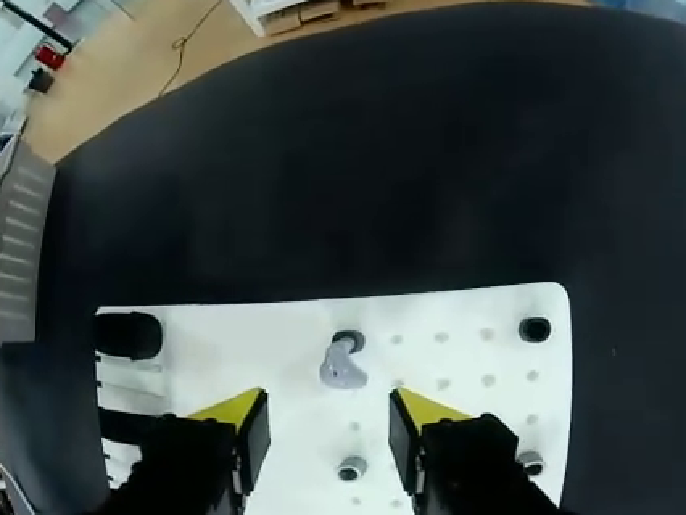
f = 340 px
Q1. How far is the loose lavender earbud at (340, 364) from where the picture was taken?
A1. 0.119 m

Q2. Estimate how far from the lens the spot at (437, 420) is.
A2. 0.083 m

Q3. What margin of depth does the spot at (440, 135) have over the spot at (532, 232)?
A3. 0.023 m

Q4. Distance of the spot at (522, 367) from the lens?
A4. 0.125 m

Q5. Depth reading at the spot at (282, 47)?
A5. 0.215 m

